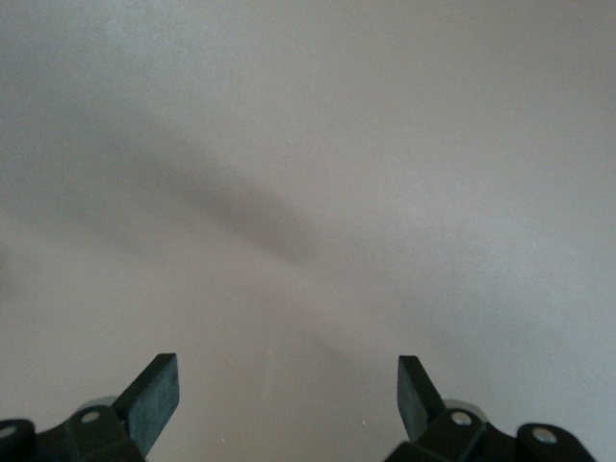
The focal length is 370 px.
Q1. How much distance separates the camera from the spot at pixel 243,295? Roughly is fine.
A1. approximately 11 in

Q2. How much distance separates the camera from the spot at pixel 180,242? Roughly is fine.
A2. approximately 10 in

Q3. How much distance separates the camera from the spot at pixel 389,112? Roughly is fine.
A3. approximately 10 in

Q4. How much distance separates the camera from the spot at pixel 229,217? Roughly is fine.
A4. approximately 10 in

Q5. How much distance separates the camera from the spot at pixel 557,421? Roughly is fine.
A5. approximately 12 in

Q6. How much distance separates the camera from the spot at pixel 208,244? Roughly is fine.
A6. approximately 10 in

